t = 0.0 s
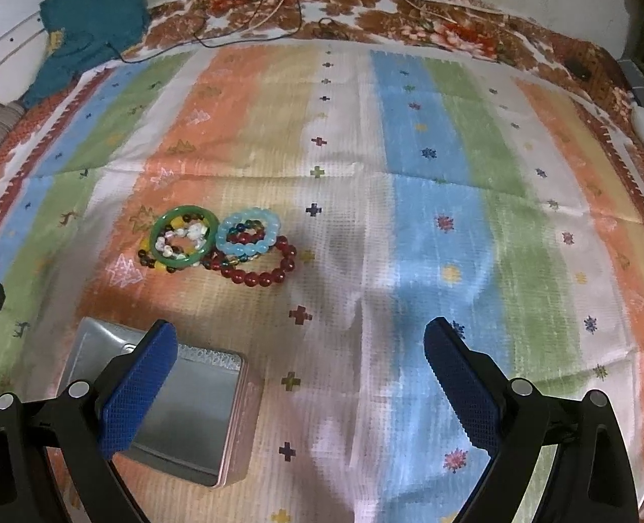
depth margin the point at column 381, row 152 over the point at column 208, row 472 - 7.0 in
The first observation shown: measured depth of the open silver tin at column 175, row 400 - 8.8 in
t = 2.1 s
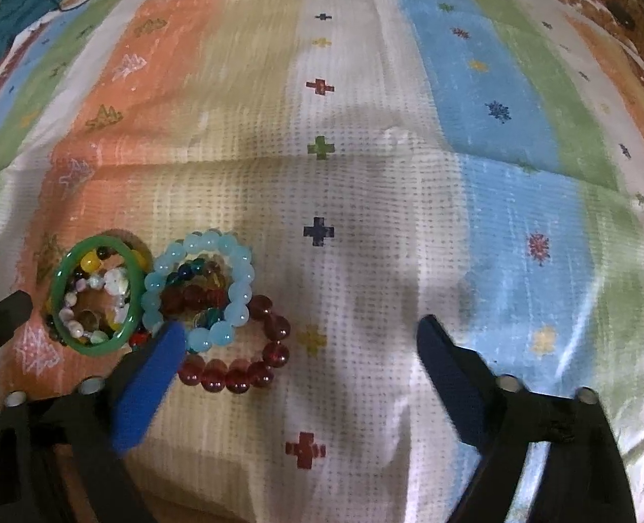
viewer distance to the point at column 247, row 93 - 7.8 in
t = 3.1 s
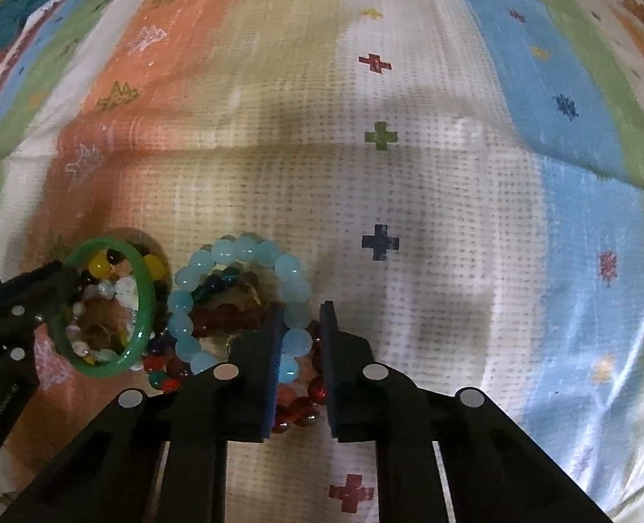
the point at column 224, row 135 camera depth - 6.2 in
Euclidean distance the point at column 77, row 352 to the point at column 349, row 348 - 5.5 in
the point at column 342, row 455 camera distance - 4.6 in
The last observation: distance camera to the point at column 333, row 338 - 3.8 in
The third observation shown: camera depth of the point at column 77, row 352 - 4.7 in
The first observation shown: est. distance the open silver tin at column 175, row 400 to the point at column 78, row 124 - 22.2 in
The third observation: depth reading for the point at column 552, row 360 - 4.7 in
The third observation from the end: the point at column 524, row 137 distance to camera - 16.3 in
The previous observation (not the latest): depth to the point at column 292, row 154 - 7.2 in
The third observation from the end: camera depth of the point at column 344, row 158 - 14.3 in
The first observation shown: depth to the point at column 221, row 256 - 11.6 in
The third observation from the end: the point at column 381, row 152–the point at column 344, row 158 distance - 2.0 in
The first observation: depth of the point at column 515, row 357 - 9.7 in
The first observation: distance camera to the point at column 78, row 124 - 16.9 in
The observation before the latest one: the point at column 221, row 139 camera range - 7.4 in
